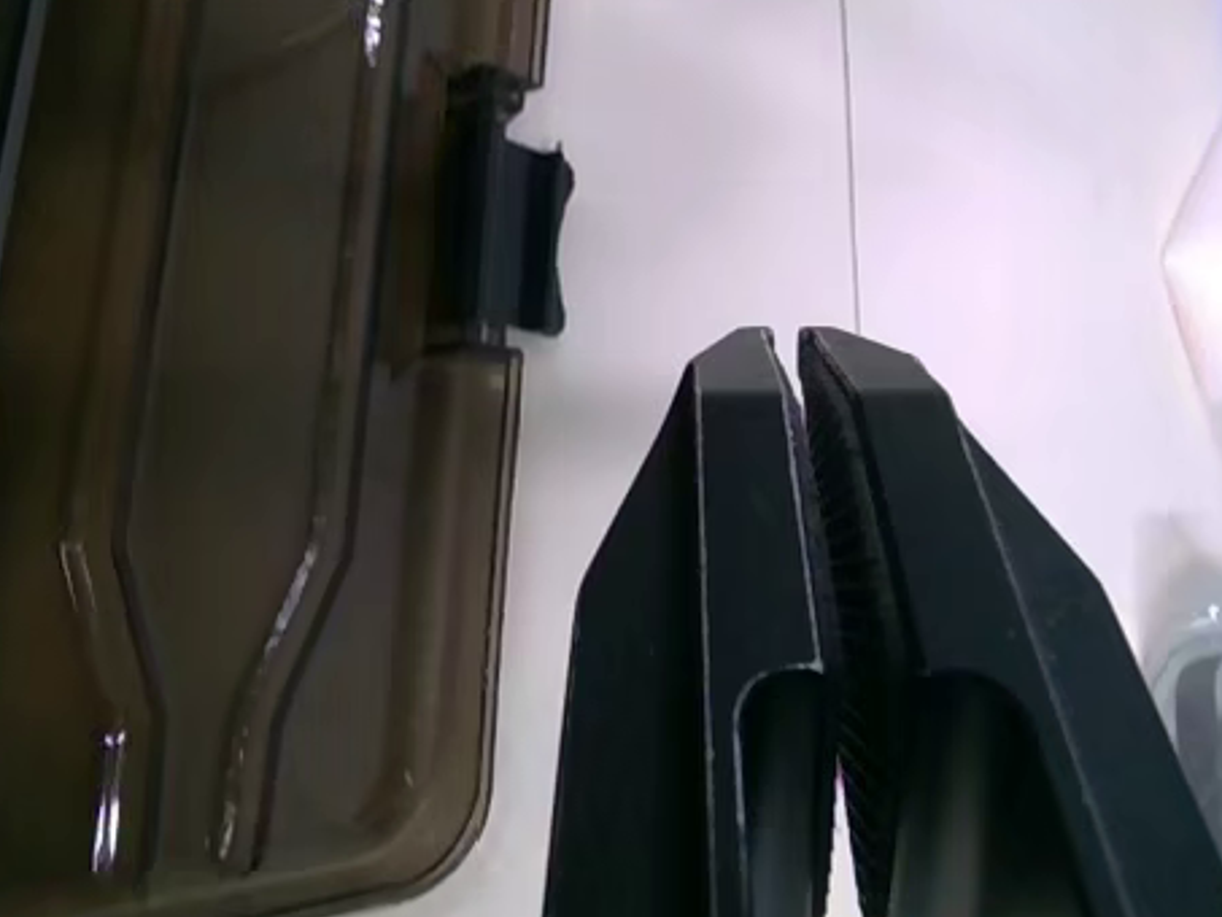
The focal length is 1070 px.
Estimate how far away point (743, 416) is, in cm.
7.5
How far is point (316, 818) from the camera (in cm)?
15.3
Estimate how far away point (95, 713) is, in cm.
13.2
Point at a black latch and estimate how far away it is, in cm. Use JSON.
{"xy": [503, 190], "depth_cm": 18.8}
